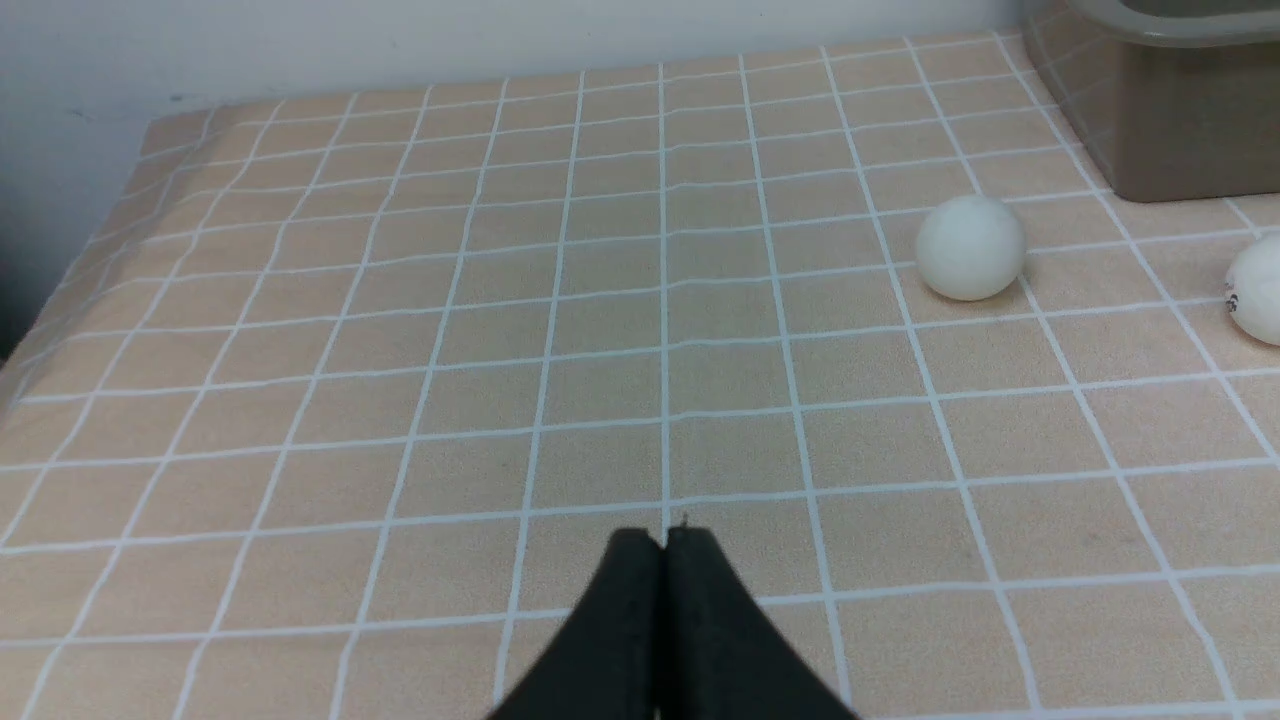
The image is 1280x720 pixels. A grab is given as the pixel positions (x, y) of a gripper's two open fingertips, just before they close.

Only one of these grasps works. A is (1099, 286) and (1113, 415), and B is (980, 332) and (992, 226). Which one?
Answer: B

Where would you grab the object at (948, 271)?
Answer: [[894, 257], [1044, 290]]

